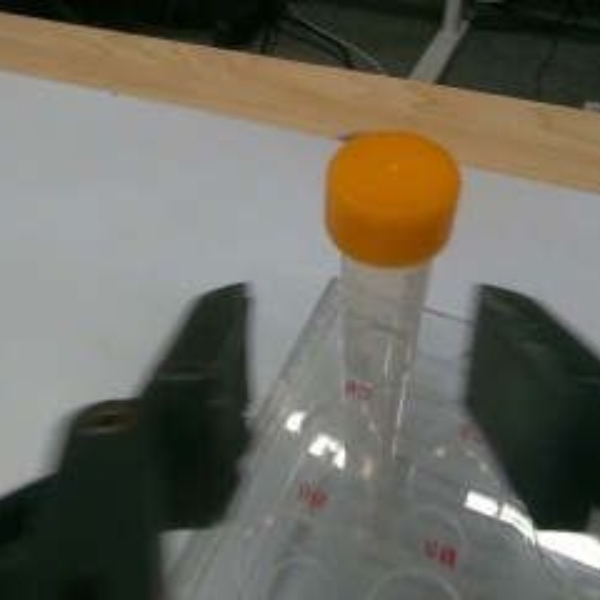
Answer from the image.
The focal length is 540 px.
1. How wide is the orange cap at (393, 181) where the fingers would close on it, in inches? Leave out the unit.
0.8
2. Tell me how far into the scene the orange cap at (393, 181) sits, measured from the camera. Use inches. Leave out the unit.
3.1
